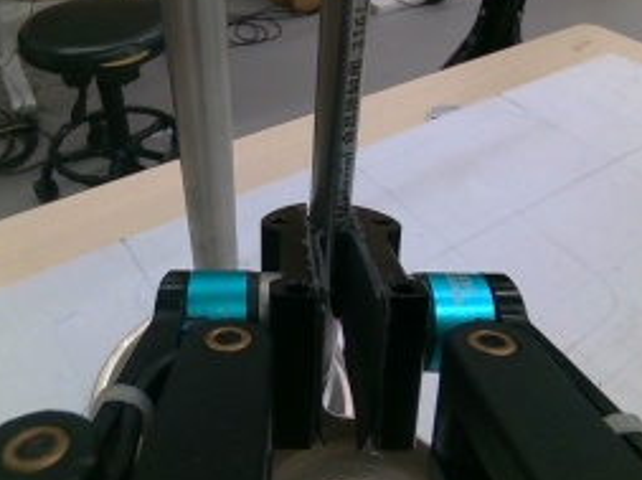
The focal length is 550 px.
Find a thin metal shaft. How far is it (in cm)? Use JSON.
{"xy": [206, 13], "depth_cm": 14.9}
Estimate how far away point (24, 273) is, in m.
0.374
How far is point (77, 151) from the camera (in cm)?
143.3
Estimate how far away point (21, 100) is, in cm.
162.4
